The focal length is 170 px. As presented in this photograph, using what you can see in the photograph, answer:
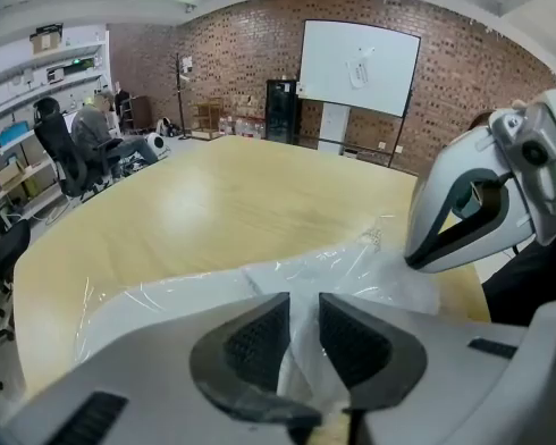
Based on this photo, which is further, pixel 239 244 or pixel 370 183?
pixel 370 183

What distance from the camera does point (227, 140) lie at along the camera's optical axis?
0.460 m

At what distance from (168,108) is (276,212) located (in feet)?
15.976

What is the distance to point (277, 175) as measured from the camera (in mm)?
298

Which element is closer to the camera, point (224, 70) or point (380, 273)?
point (380, 273)

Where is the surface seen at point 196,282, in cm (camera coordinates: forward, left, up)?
(14.1, 7.1, -5.2)

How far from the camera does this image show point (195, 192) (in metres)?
0.252

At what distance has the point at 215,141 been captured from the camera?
450 mm

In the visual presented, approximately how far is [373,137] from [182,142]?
3383 mm

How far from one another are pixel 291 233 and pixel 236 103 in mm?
2791

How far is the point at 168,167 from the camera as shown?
0.320 m

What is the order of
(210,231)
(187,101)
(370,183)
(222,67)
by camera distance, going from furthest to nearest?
1. (187,101)
2. (222,67)
3. (370,183)
4. (210,231)

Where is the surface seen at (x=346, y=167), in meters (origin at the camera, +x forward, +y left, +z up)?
(0.338, -0.147, 0.119)

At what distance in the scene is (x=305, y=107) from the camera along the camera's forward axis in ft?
7.156

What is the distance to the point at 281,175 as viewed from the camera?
0.299 metres

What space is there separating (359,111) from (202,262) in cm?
258.0

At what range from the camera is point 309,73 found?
4.634ft

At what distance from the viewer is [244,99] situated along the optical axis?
214.6 centimetres

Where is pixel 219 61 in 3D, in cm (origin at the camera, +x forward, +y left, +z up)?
(222.9, 111.3, 273.1)

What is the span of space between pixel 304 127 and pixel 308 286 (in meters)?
2.714

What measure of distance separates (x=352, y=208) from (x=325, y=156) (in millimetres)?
217

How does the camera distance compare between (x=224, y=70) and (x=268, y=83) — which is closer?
(x=268, y=83)

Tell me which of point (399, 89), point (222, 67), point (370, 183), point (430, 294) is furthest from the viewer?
point (222, 67)
